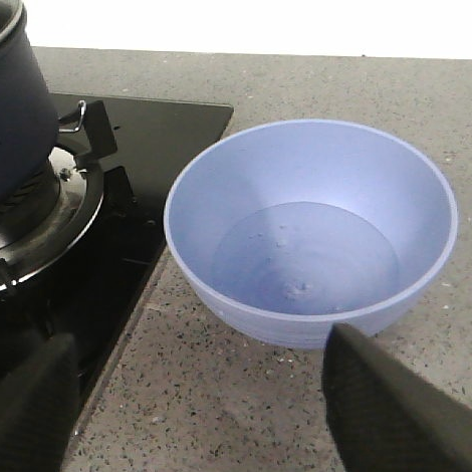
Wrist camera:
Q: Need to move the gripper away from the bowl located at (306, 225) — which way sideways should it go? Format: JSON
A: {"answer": "left"}
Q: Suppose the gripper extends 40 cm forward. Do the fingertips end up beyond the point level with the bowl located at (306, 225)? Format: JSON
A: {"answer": true}
